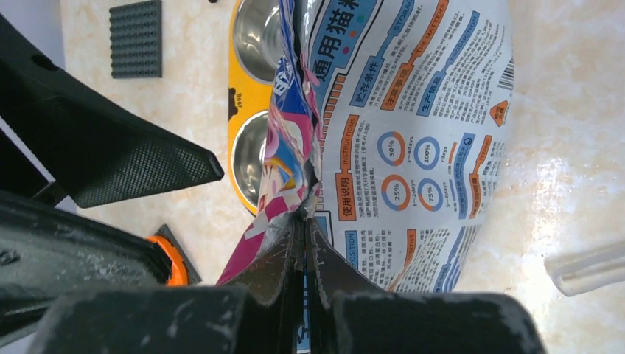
**Question:** Find the distance between the spot at [207, 251] and the spot at [294, 225]. Use centimeters. No need to be exact. Just the number.
**Answer:** 47

**Question:** Estimate, in the real 3D scene, the distance from the spot at [247, 219] to the spot at [225, 162]. Use centimeters. No need to be exact. Just the number.
**Answer:** 10

**Question:** From the viewpoint of this shot, is the spot at [253, 15] under 100 centimeters away?
**Answer:** Yep.

**Question:** How far into the scene is the spot at [294, 225], counting from the camera, in centimeters? No need to be exact. Just the number.
**Answer:** 13

**Question:** Estimate the camera's range to the spot at [225, 162]. Use centimeters. No need to be exact. Just the number.
**Answer:** 51

**Question:** dist the spot at [217, 102] to the spot at [211, 168], in centimeters? No need to be exact. Just the number.
**Answer:** 41

